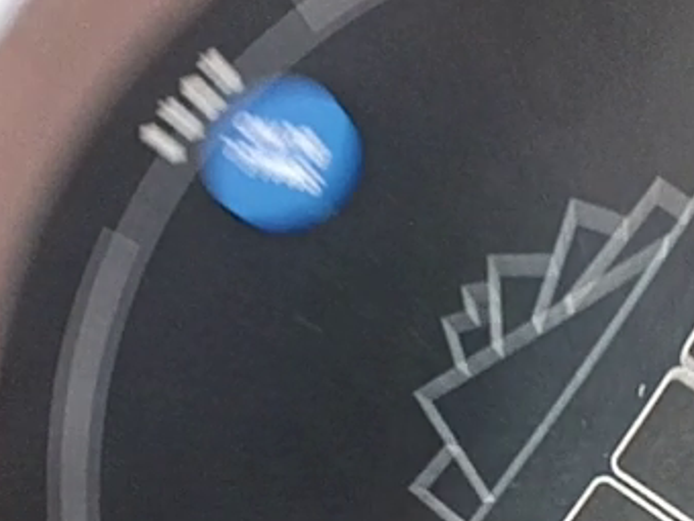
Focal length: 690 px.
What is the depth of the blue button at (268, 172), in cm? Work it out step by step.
Physical size ~ 5.0 cm
Opposite edges: (230, 211), (338, 103)
Apparent size = sqrt((338 - 230)**2 + (211 - 103)**2) = 153 px
Depth = focal length * physical size / apparent size = 690 * 5.0 / 153 = 22.5 cm
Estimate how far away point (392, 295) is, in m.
0.203
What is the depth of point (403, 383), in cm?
19.7
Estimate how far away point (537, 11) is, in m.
0.220
